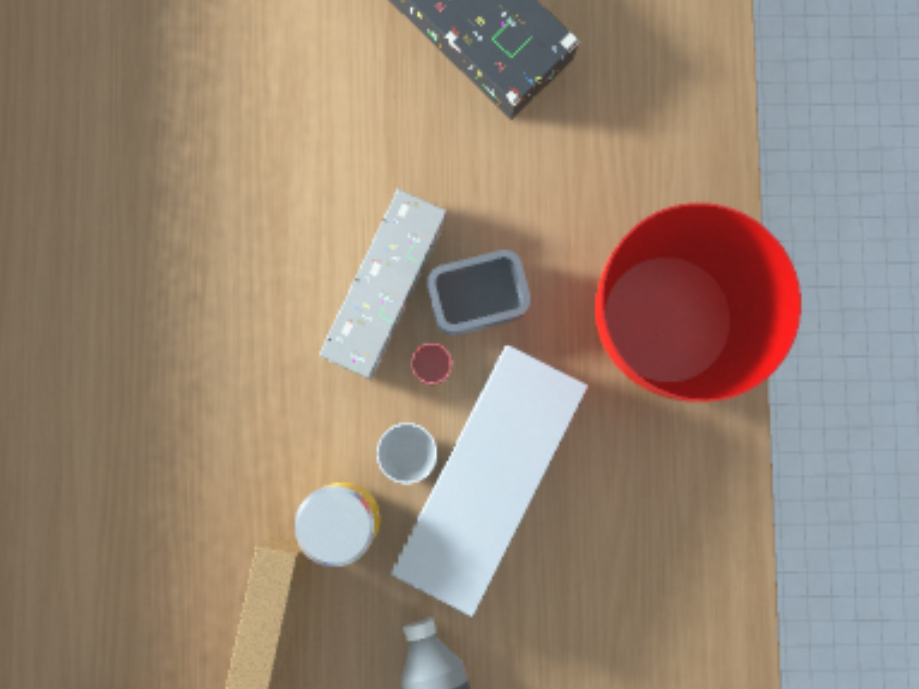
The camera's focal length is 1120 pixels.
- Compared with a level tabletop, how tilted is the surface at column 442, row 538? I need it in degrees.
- 0°
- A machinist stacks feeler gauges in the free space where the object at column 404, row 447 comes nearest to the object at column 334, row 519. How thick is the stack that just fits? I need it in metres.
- 0.03 metres
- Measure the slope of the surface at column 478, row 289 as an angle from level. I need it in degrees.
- 0°
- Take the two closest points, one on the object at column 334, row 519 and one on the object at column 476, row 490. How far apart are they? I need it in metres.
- 0.03 metres
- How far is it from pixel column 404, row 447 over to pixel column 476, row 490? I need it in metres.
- 0.10 metres
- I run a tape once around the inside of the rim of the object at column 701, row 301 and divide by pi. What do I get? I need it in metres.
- 0.18 metres
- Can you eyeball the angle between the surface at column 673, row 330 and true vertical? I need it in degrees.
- 90°
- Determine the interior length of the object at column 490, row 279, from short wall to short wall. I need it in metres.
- 0.08 metres
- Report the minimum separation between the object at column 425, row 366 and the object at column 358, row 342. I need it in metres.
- 0.03 metres
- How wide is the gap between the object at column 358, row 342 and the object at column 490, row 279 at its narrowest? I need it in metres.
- 0.01 metres
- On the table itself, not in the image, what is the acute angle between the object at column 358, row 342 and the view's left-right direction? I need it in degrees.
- 65°
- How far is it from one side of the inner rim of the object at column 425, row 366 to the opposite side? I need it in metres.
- 0.04 metres
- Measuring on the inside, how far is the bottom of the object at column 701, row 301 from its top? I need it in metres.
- 0.15 metres
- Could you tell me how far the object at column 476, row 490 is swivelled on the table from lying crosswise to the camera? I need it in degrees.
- 63°
